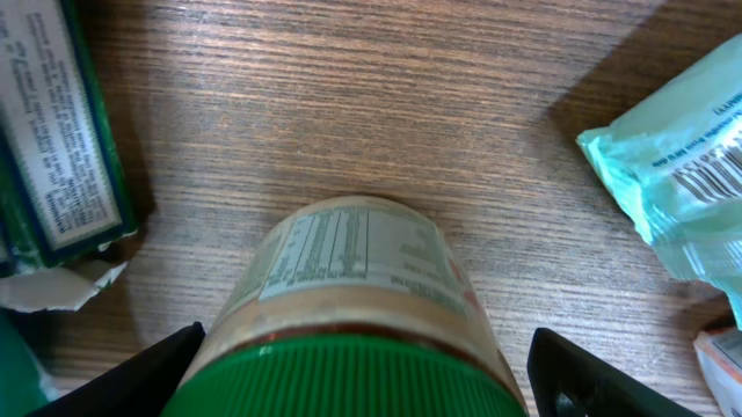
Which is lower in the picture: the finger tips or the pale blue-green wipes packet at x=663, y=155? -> the finger tips
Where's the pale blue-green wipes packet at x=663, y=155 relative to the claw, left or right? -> right
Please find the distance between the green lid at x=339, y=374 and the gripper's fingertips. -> 0.046 meters
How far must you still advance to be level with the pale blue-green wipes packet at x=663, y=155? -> 0.011 meters
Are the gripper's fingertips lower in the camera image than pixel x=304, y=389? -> no
